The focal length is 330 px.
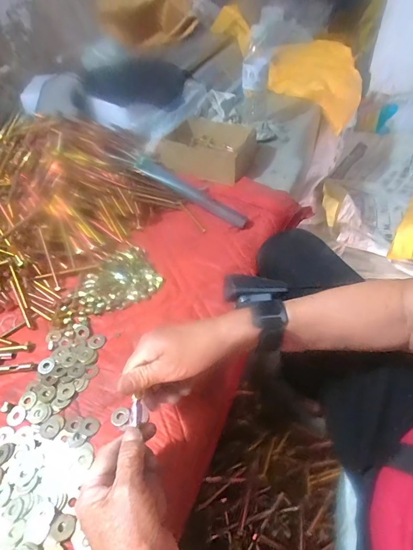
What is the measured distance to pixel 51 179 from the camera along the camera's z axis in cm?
60.7

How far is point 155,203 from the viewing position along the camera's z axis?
0.641m

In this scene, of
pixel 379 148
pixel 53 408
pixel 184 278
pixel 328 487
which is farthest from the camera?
pixel 379 148

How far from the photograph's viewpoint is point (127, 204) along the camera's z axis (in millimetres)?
630

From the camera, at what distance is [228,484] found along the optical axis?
54.8cm

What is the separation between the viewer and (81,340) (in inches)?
18.23

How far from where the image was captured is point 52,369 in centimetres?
43.5

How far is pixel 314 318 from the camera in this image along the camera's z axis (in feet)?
1.097

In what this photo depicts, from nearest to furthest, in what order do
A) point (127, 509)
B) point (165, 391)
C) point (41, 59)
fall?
point (127, 509) → point (165, 391) → point (41, 59)

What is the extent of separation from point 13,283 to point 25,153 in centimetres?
30.7

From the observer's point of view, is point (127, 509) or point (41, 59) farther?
point (41, 59)

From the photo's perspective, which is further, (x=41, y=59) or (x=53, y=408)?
(x=41, y=59)

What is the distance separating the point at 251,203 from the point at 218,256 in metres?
0.148

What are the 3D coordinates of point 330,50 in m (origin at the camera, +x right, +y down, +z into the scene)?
(0.421, -0.763, 1.134)

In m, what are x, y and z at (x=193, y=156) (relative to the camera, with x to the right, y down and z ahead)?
(-0.029, -0.257, 0.722)

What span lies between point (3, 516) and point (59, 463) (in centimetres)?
6.2

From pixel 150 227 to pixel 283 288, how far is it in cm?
32.8

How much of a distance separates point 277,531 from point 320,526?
96 millimetres

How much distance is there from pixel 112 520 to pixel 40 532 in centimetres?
12.6

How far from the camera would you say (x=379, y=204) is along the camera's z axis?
1344 mm

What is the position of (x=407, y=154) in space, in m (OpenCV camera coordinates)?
(0.845, -0.508, 1.405)

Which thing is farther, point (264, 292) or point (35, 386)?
point (35, 386)

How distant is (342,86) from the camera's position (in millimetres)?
1140
